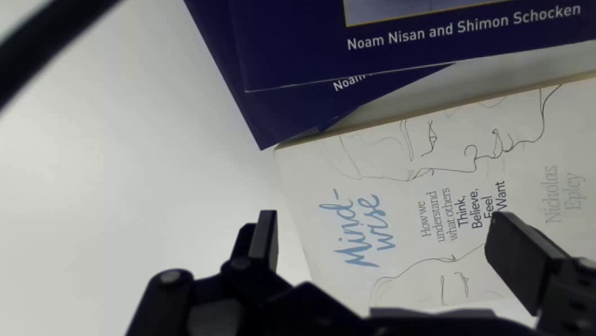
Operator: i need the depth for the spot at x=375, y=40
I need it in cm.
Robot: About 22.0 cm.
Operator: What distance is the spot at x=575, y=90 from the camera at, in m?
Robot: About 0.236 m.
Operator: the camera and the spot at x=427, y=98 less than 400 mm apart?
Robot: Yes.
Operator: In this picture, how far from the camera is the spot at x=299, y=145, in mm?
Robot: About 274 mm.
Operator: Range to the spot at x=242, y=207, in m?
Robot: About 0.316 m.
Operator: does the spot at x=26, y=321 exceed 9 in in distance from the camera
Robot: Yes.
